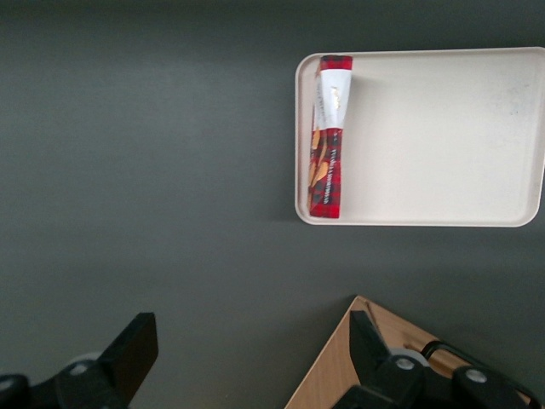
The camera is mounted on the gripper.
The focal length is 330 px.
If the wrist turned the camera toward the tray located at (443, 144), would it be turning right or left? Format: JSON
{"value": "right"}
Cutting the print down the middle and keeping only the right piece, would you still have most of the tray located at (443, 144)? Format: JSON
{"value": "yes"}
